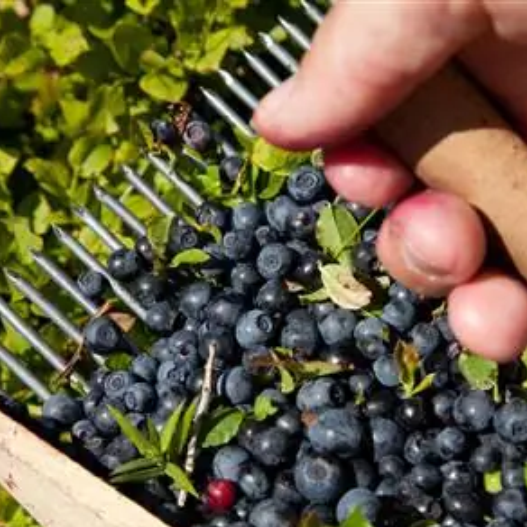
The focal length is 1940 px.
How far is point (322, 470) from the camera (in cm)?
32.7
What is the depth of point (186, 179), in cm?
40.2
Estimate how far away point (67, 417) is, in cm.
35.1
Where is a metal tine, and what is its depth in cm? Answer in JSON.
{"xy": [35, 338], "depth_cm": 37.5}
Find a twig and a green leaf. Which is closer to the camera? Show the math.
Twig: at (199, 419), depth ≈ 33.7 cm
Green leaf: at (277, 157), depth ≈ 37.5 cm
Comparison: 33.7 < 37.5
Answer: twig
